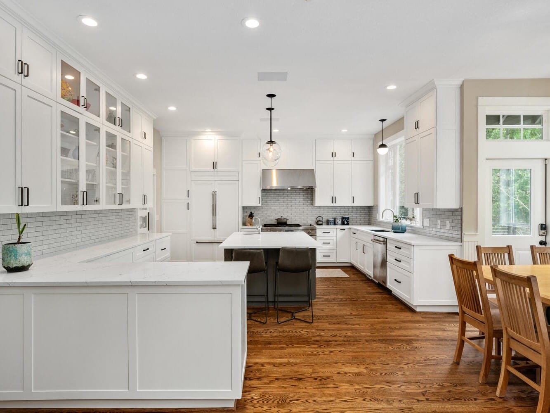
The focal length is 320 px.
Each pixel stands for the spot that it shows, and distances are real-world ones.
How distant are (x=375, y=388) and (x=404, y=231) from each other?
313 cm

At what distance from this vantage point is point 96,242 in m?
3.95

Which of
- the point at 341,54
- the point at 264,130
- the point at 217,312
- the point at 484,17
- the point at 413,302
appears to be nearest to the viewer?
the point at 217,312

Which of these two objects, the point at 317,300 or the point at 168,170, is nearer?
the point at 317,300

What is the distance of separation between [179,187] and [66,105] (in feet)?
11.6

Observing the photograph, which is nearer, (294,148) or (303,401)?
(303,401)

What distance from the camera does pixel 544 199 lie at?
3.74 m

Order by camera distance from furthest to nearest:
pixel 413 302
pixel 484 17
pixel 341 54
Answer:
pixel 413 302 > pixel 341 54 > pixel 484 17

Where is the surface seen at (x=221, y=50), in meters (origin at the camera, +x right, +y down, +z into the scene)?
(-0.51, -1.47, 2.98)

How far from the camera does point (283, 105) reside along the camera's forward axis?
15.4ft

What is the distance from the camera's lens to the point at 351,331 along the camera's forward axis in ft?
11.2

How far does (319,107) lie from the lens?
15.7 ft

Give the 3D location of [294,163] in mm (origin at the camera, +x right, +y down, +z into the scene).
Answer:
(415, -914, 6777)

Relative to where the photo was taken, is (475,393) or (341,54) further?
(341,54)

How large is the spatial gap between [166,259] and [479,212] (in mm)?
4371

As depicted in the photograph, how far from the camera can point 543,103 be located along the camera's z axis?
12.3ft

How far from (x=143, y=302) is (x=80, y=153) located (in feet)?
6.23

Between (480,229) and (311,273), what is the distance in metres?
2.09

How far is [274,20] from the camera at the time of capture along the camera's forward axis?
2496 mm

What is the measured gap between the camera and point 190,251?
6.31 m

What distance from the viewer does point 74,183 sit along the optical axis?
3.04 metres

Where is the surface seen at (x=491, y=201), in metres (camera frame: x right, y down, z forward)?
(2.62, -0.06, 3.82)

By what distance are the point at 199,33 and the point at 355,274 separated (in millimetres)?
4952
